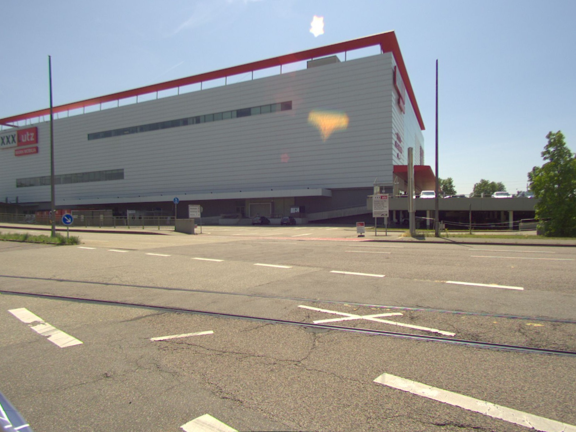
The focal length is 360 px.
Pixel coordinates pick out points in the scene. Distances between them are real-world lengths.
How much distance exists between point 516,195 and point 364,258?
31.8 metres

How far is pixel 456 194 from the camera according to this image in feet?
126

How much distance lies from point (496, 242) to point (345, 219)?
4401 cm

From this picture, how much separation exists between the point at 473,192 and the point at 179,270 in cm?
3571

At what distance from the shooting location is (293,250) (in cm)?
1437

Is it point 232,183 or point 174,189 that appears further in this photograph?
point 174,189

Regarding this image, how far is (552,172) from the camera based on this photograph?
22.6 m

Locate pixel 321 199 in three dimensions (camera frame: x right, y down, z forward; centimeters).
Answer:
(597, -289, 6469)

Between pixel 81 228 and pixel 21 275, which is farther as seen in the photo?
pixel 81 228

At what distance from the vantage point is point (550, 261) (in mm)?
10544

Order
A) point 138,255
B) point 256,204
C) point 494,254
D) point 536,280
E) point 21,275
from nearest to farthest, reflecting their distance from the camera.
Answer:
1. point 536,280
2. point 21,275
3. point 494,254
4. point 138,255
5. point 256,204

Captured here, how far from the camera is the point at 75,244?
19785 millimetres

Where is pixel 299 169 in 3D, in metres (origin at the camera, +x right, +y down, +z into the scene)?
(2.07, -8.22, 65.64)

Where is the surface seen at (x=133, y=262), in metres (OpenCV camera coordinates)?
(-5.13, 1.50, 11.82)

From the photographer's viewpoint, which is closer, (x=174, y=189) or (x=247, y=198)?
(x=247, y=198)

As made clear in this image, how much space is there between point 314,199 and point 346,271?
56209 millimetres

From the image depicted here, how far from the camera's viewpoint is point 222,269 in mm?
10035

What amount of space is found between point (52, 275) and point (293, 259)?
697cm

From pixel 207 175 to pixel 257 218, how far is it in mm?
21277

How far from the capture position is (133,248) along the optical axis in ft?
55.5

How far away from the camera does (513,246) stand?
16448mm

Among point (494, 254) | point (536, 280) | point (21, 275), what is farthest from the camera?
point (494, 254)

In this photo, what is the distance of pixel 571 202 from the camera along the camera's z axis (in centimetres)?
2256
